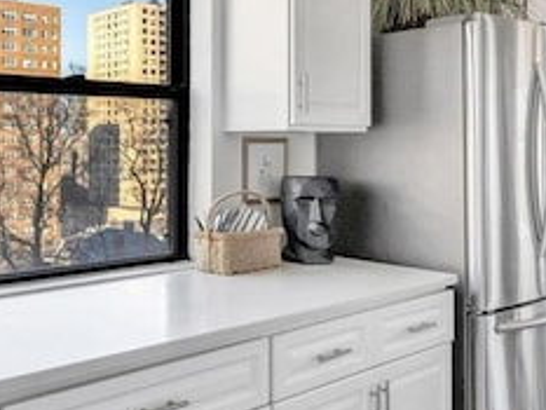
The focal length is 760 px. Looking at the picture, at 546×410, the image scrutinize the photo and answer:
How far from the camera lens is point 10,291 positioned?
2.19 metres

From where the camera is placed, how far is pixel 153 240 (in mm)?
2727

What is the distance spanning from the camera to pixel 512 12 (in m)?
3.24

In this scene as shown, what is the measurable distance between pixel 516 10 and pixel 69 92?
194 cm

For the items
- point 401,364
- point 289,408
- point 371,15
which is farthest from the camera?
point 371,15

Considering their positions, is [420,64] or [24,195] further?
[420,64]

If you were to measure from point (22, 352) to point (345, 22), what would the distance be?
1696 mm

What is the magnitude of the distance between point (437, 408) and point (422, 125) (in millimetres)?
951

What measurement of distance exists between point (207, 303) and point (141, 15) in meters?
1.10

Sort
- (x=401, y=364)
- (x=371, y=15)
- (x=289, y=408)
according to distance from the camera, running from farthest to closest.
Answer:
(x=371, y=15), (x=401, y=364), (x=289, y=408)

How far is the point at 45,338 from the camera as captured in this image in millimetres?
1715

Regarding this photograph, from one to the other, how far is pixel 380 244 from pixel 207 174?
0.70 m

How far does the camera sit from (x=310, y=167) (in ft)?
10.3

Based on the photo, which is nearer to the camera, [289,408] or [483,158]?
[289,408]

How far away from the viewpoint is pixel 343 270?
2732 millimetres

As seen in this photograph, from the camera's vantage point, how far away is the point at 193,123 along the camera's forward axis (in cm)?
277

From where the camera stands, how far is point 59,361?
154 centimetres

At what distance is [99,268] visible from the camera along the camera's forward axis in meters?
2.52

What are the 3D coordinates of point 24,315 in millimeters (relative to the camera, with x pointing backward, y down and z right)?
(-1931, 290, -652)

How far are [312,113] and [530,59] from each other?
826mm

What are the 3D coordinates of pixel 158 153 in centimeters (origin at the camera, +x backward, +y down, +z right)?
(-272, -19, -42)

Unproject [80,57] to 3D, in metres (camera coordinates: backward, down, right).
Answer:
(-2.44, -0.49, -0.65)
